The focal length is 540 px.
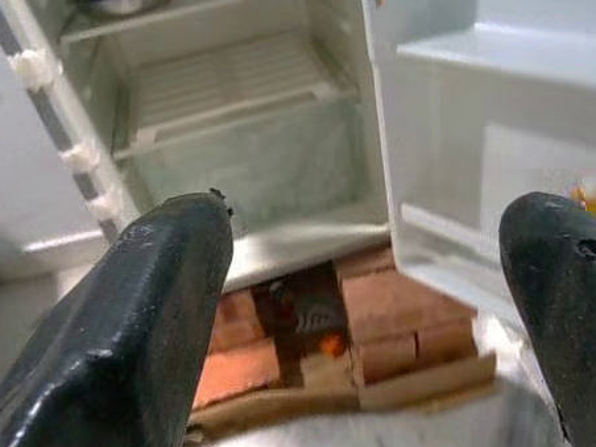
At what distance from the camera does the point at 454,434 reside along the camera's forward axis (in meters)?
0.875

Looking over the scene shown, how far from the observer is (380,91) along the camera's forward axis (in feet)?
1.941

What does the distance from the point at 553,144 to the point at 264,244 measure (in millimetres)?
521

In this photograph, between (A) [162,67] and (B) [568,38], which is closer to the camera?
(B) [568,38]

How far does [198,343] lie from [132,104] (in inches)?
33.90

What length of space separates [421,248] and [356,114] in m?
0.261

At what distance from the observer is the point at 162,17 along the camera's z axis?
0.708 meters

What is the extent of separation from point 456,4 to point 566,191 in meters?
0.239

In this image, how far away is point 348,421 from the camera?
92.6cm

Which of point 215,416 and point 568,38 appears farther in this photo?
point 215,416

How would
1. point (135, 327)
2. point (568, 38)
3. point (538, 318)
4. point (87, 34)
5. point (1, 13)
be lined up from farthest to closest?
1. point (87, 34)
2. point (1, 13)
3. point (568, 38)
4. point (538, 318)
5. point (135, 327)

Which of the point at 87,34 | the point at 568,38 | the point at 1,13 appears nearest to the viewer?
the point at 568,38

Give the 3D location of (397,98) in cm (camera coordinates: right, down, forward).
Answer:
(11.5, -14.5, 60.1)

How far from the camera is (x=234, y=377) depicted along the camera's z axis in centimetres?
95.7

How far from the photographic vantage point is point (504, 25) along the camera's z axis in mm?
509

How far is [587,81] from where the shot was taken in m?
0.418

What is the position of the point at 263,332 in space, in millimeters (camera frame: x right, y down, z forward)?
(-63, 200, 1004)

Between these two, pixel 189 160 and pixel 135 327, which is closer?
pixel 135 327

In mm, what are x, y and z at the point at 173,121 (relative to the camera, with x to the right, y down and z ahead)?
(-189, -156, 816)

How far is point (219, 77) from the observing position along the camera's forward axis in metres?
0.897

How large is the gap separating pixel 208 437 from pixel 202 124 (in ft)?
1.767

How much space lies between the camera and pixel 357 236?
91.2 cm

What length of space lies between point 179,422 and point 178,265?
2.3 cm
